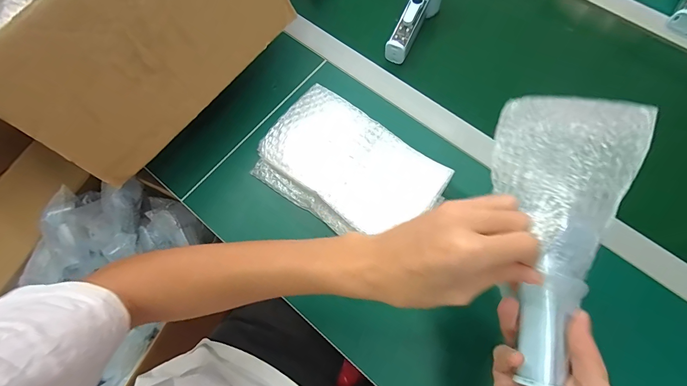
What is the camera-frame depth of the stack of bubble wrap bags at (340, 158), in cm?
43.3
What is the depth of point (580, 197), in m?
0.273
